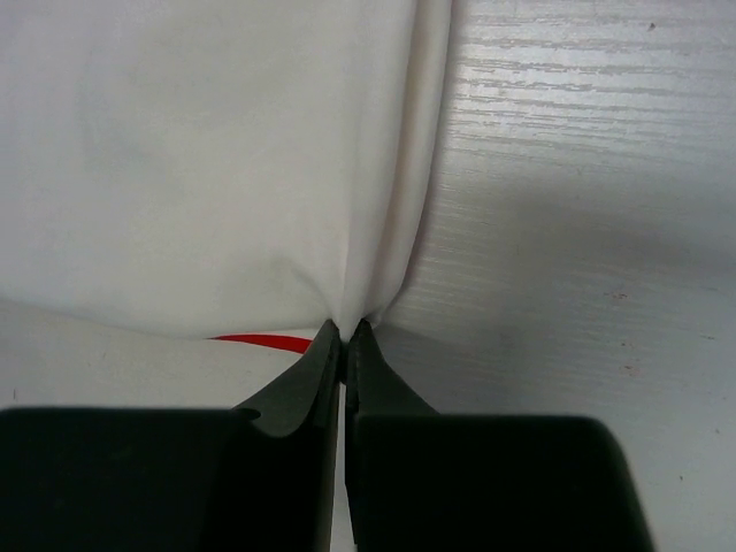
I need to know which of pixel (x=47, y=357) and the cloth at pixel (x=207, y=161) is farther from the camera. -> pixel (x=47, y=357)
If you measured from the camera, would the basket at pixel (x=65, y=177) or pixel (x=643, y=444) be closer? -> Not found.
